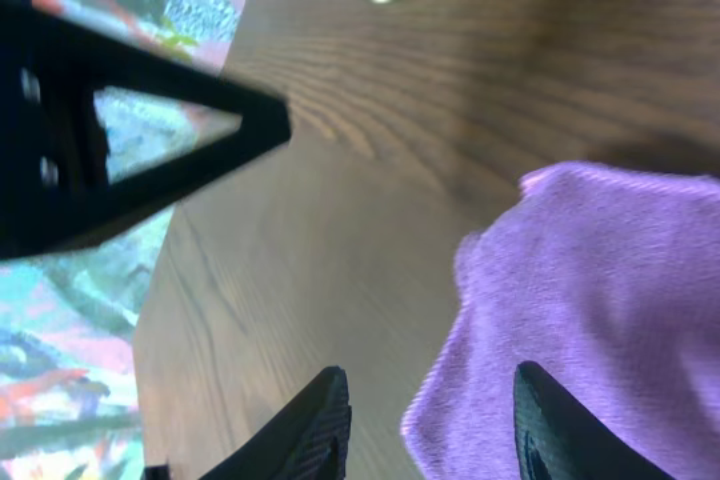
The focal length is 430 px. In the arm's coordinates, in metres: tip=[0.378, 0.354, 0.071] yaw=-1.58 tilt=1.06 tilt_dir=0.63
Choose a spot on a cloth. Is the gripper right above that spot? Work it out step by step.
Cloth: pixel (656, 282)
Spot straight below the gripper: (595, 398)
Error right in the picture ≈ 0.034 m
Error up in the picture ≈ 0.029 m
Picture right, in the arm's axes = (cos(yaw), sin(yaw)) = (cos(-1.58), sin(-1.58)) = (-0.009, -1.000)
Picture up, in the arm's axes = (-sin(yaw), cos(yaw)) = (1.000, -0.009)
Move = error right · picture right + error up · picture up = 0.034 · (-0.009, -1.000) + 0.029 · (1.000, -0.009) = (0.029, -0.034) m
Target = tip + move = (0.378, 0.354) + (0.029, -0.034) = (0.407, 0.320) m
Distance to move = √(0.029² + (-0.034)²) = 0.045 m
Lined up (within 0.02 m)? 0.045 ≥ 0.02, so no
